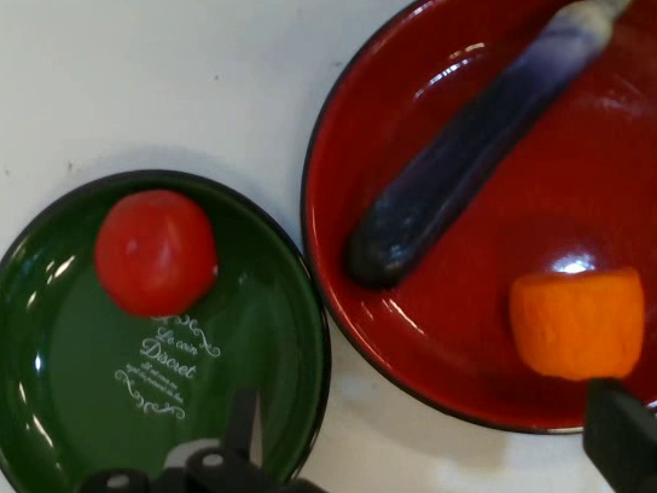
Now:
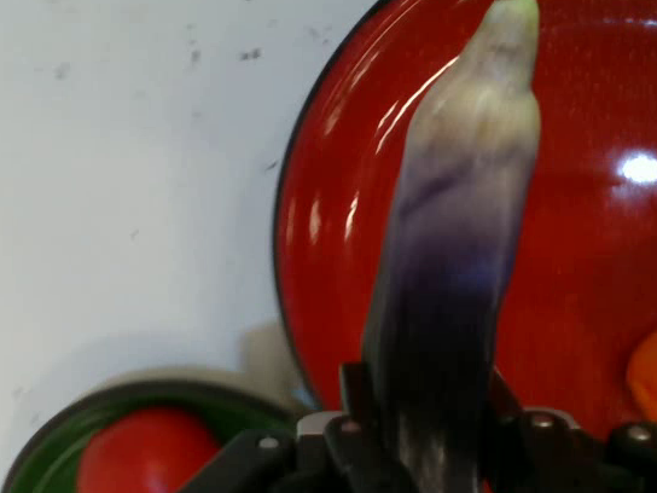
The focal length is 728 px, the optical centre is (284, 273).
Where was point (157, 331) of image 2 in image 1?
[201, 153]
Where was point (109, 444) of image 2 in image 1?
[145, 196]
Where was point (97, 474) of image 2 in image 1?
[130, 210]
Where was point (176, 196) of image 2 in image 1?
[258, 61]
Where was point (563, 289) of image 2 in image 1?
[501, 211]
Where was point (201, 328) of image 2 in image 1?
[235, 161]
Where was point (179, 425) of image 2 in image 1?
[198, 207]
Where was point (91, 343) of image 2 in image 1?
[147, 146]
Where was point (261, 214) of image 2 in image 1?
[314, 93]
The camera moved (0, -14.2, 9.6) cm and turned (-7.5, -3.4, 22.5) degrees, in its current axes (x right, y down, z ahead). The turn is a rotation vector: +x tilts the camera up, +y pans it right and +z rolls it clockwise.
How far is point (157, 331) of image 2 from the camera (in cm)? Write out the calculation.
In image 1: (201, 153)
Lens distortion: small
Without the rotation = (201, 153) rotated by (7.5, 3.4, -22.5) degrees = (183, 90)
Parallax in y = 90 - 331 = -241 px
Pixels from centre = 90 - 273 = -183 px
Depth = (focal length × move down - pixels from centre × move ahead) / parallax = (728 × (-14.2) - (-183) × 9.6) / (-241) = (-10337.6 - (-1756.8)) / (-241) = -8580.8 / (-241) = 35.6 cm
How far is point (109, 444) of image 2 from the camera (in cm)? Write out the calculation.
In image 1: (145, 196)
Lens distortion: small
Without the rotation = (145, 196) rotated by (7.5, 3.4, -22.5) degrees = (149, 153)
Parallax in y = 153 - 444 = -291 px
Pixels from centre = 153 - 273 = -120 px
Depth = (focal length × move down - pixels from centre × move ahead) / parallax = (728 × (-14.2) - (-120) × 9.6) / (-291) = (-10337.6 - (-1152)) / (-291) = -9185.6 / (-291) = 31.6 cm
